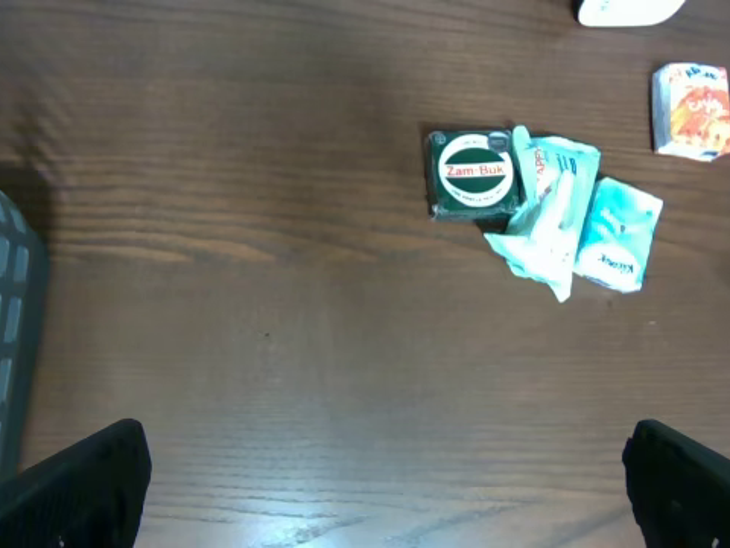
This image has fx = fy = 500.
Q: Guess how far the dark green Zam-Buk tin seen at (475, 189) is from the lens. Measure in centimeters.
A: It's roughly 36.0 centimeters from the lens.
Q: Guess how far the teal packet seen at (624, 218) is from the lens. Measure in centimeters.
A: It's roughly 36.3 centimeters from the lens.
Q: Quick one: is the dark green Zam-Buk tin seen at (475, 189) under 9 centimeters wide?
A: Yes.
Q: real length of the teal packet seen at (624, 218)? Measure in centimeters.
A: I make the teal packet seen at (624, 218) about 7.7 centimeters.
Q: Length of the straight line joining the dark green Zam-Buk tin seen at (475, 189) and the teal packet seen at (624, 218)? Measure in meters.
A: Approximately 0.113 meters.
